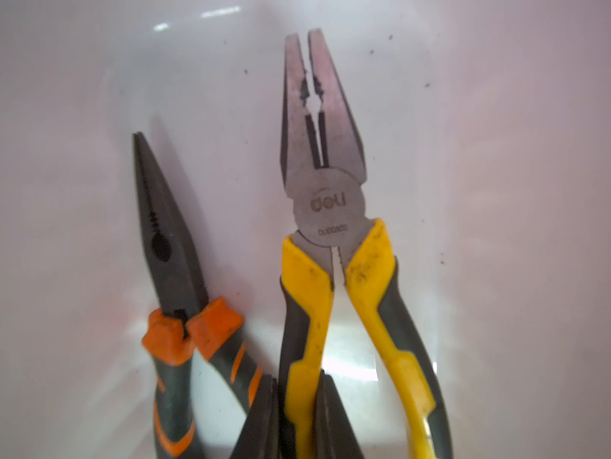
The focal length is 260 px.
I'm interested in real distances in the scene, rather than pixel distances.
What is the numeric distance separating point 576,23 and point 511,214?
0.198ft

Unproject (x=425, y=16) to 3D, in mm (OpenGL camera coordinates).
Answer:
(40, 67, -89)

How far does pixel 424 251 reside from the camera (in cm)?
10.3

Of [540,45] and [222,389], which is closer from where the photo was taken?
[540,45]

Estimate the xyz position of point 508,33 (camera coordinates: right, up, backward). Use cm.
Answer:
(6.9, 6.2, -8.9)

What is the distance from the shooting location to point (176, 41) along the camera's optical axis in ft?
0.311

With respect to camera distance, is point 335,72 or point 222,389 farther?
point 222,389

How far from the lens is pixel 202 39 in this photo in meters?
0.094

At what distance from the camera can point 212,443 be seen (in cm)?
12.6

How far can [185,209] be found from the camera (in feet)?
0.350

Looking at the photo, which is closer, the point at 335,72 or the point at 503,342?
the point at 335,72

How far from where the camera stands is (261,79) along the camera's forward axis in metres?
0.097

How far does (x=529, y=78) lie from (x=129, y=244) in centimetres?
16.4

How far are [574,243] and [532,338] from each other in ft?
0.129

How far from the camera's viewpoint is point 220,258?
0.110m

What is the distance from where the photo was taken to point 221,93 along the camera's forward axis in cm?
9.9

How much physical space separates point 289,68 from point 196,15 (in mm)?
44

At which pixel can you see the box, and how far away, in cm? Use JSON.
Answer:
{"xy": [503, 159], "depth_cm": 9.5}
